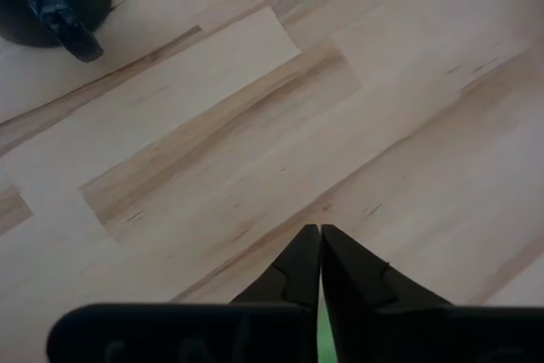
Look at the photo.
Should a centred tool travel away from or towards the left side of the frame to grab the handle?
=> towards
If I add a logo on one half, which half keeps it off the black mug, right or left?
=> right
